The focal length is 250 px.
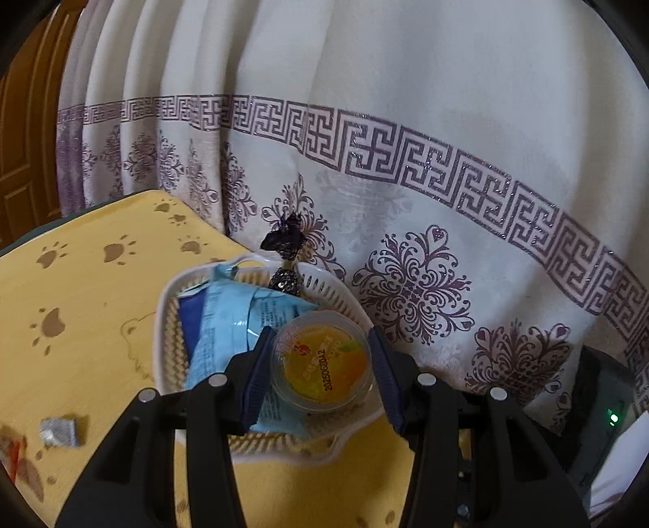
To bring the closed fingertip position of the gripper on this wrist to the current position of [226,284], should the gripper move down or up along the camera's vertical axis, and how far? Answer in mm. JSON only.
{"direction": "up", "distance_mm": 25}

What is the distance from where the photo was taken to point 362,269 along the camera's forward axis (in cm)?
24.1

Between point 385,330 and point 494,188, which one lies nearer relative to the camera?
point 494,188

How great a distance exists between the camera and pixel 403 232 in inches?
8.78

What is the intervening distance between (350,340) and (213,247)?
0.288 m

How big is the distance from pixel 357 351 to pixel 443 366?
20.5 centimetres

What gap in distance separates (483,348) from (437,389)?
0.187m

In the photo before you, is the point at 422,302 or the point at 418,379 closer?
the point at 418,379

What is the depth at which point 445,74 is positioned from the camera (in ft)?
0.439

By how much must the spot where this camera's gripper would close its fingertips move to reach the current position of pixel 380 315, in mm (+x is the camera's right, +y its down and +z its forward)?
(68, 20, 152)

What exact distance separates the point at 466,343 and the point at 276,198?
0.277 meters

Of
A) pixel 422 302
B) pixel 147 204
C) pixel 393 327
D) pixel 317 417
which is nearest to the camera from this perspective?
pixel 317 417

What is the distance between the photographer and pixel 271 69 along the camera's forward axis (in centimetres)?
21.5

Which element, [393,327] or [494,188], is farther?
[393,327]

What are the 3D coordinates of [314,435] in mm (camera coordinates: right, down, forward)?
(-5, 100, 125)

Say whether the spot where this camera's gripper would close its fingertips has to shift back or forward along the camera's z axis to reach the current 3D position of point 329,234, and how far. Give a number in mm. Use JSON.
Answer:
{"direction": "forward", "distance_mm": 99}

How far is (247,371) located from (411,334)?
0.222 meters

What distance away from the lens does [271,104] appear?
0.237 meters

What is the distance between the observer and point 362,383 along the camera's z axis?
0.369 ft

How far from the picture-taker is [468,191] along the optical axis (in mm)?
172

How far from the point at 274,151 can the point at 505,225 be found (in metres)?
0.249

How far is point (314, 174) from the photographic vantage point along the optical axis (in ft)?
0.695

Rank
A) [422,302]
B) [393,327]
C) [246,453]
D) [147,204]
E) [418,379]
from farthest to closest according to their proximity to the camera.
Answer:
[147,204]
[393,327]
[422,302]
[246,453]
[418,379]

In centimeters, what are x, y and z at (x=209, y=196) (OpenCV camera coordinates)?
(-16.6, -10.5, 32.9)

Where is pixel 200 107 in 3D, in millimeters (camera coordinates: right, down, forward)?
(-157, -208, 245)

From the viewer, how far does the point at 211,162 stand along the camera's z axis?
0.963 feet

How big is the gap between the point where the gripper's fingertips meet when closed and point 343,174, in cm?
12.3
